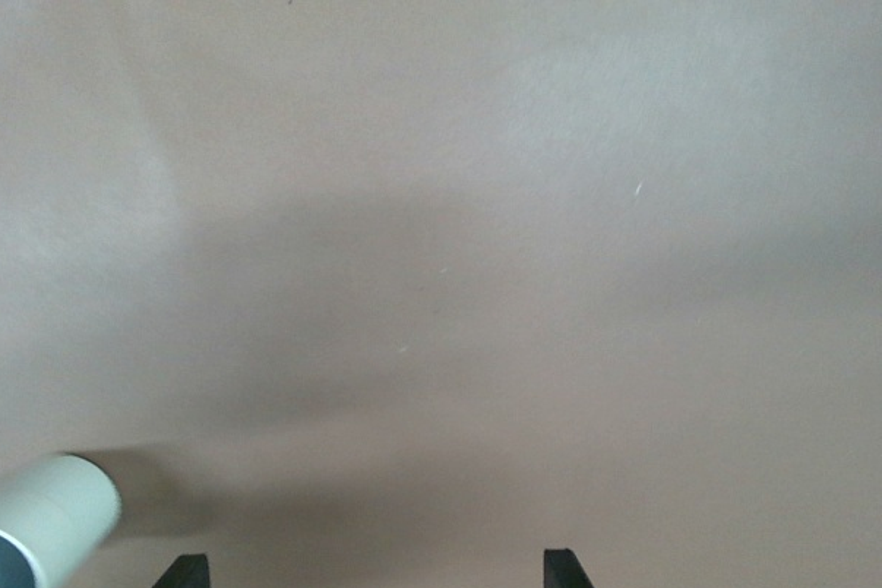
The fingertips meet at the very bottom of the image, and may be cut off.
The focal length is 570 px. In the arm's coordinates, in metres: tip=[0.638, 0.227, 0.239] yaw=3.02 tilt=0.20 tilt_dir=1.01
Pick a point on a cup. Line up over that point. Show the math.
Cup: at (27, 549)
Where the gripper would land: (428, 338)
Offset right in the picture: about -0.236 m
Offset up in the picture: about -0.106 m
Picture right, in the arm's axes = (cos(yaw), sin(yaw)) = (cos(3.02), sin(3.02)) = (-0.993, 0.121)
Picture up, in the arm's axes = (-sin(yaw), cos(yaw)) = (-0.121, -0.993)
Move = offset right * picture right + offset up * picture up = -0.236 * (-0.993, 0.121) + (-0.106) * (-0.121, -0.993) = (0.247, 0.077) m
New position = tip + move = (0.638, 0.227) + (0.247, 0.077) = (0.885, 0.304) m
Length of the move = sqrt(0.247^2 + 0.077^2) = 0.259 m
Lined up before the move (within 0.02 m)? 0.259 >= 0.02, so no
